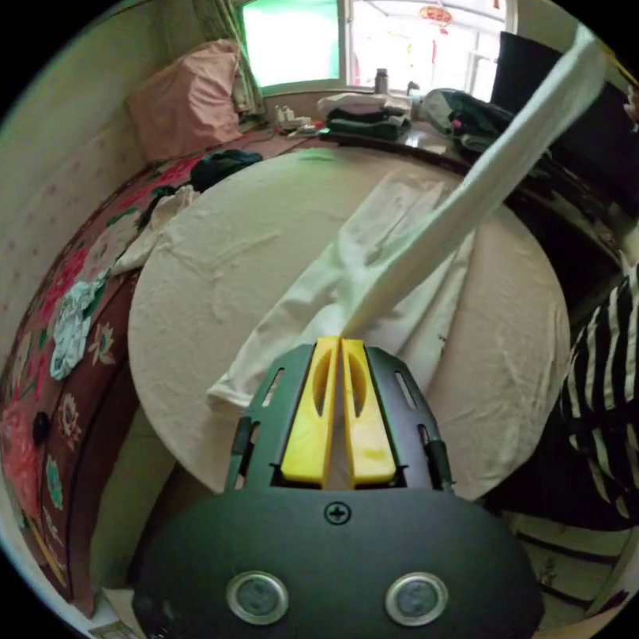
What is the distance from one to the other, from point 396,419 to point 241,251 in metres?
0.426

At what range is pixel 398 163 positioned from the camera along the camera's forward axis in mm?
585

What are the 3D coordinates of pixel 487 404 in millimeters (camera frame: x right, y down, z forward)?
(228, 111, 231)

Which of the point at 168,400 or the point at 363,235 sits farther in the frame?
the point at 363,235

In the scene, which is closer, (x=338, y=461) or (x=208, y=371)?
(x=338, y=461)

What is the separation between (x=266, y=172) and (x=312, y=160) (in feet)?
0.492

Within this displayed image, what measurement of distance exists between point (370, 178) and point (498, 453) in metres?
0.659

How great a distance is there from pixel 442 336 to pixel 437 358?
0.034m

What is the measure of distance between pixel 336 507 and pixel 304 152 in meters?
0.896

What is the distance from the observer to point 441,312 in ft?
0.964

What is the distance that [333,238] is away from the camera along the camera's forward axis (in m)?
0.406

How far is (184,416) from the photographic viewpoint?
264 millimetres

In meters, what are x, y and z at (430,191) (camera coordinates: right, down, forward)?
(0.270, -0.332, 0.469)

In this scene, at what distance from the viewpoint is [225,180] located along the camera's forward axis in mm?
619

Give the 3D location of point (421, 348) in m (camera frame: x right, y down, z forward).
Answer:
(0.134, 0.037, 0.270)

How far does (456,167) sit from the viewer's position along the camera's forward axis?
21.47 inches

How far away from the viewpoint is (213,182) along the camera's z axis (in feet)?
2.193

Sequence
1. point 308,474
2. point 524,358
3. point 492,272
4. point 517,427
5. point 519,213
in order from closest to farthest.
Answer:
point 308,474 < point 517,427 < point 524,358 < point 492,272 < point 519,213

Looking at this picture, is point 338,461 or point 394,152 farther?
point 394,152

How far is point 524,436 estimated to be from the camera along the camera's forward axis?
196 mm

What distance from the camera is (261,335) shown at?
1.026 ft

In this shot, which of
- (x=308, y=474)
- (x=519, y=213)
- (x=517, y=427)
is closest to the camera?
(x=308, y=474)

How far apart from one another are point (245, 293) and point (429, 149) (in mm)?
748
